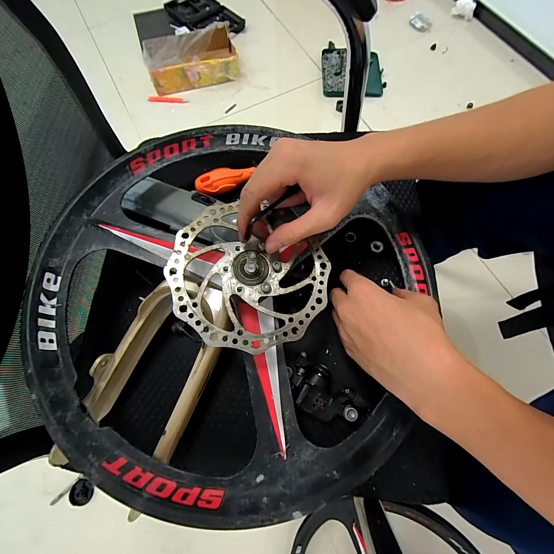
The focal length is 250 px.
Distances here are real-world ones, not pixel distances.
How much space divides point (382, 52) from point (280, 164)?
134.0cm

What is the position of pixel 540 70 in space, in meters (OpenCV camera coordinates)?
(1.056, -0.828, 1.018)

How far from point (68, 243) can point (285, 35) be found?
132.9 centimetres

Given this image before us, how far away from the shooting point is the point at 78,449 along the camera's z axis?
0.668 ft

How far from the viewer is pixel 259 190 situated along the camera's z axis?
20.3cm

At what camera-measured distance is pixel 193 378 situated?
25.0 cm

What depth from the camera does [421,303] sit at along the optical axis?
0.730ft

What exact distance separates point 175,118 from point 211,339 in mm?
1086

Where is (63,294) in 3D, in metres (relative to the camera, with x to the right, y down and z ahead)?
(-0.211, 0.017, 0.251)

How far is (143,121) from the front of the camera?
3.180ft

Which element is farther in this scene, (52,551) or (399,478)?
(52,551)

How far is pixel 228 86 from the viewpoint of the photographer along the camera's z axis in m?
1.027

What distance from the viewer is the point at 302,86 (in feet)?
3.429

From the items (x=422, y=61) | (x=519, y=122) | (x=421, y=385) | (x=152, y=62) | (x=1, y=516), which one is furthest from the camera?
(x=422, y=61)

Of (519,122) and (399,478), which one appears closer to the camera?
(519,122)

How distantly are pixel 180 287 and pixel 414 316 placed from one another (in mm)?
201

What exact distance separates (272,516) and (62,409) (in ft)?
0.637

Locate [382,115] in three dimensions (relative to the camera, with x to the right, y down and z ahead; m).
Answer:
(0.430, -0.660, 1.034)

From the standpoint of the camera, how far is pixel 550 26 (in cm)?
103.7

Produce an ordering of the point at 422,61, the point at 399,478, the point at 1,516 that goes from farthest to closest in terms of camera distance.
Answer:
the point at 422,61
the point at 1,516
the point at 399,478

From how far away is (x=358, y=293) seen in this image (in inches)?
9.15

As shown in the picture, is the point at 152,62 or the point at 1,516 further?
the point at 152,62

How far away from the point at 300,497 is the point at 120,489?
0.143 metres
